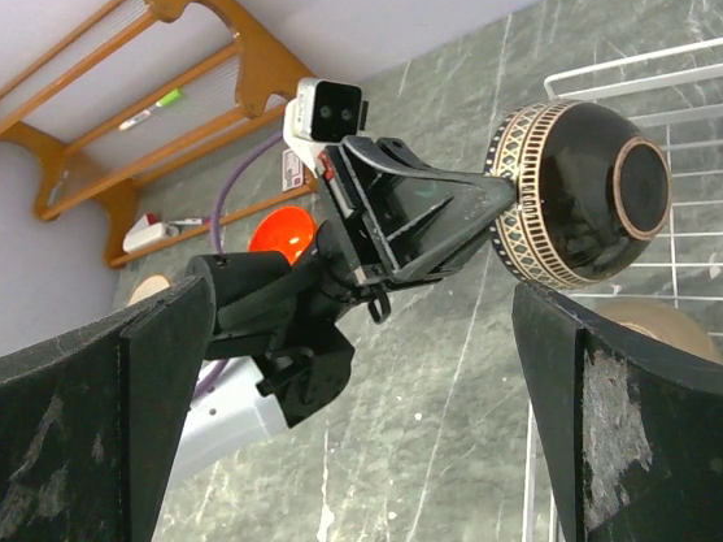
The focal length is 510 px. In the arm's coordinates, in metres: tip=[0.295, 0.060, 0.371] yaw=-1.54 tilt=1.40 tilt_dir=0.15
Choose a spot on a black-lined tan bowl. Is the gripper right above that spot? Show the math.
Black-lined tan bowl: pixel (592, 181)
Where the gripper would land: (619, 418)
Error right in the picture ≈ 0.050 m, after correcting for the viewing angle (in raw pixels, the point is left of the landing spot)
Error up in the picture ≈ 0.084 m
Picture right, in the arm's axes = (cos(yaw), sin(yaw)) = (cos(-1.54), sin(-1.54)) = (0.031, -1.000)
Picture up, in the arm's axes = (-sin(yaw), cos(yaw)) = (1.000, 0.031)
Move = error right · picture right + error up · picture up = 0.050 · (0.031, -1.000) + 0.084 · (1.000, 0.031) = (0.086, -0.047) m
Goal = tip + move = (0.295, 0.060) + (0.086, -0.047) = (0.381, 0.013) m
Distance to move = √(0.086² + (-0.047)²) = 0.098 m
Lined up (within 0.02 m)? 0.098 ≥ 0.02, so no
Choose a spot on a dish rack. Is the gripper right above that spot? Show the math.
Dish rack: pixel (715, 263)
Where the gripper would land: (619, 418)
Error right in the picture ≈ 0.099 m
Error up in the picture ≈ 0.116 m
Picture right, in the arm's axes = (cos(yaw), sin(yaw)) = (cos(-1.54), sin(-1.54)) = (0.031, -1.000)
Picture up, in the arm's axes = (-sin(yaw), cos(yaw)) = (1.000, 0.031)
Move = error right · picture right + error up · picture up = 0.099 · (0.031, -1.000) + 0.116 · (1.000, 0.031) = (0.119, -0.095) m
Goal = tip + move = (0.295, 0.060) + (0.119, -0.095) = (0.414, -0.035) m
Distance to move = √(0.119² + (-0.095)²) = 0.152 m
Lined up (within 0.02 m)? 0.152 ≥ 0.02, so no
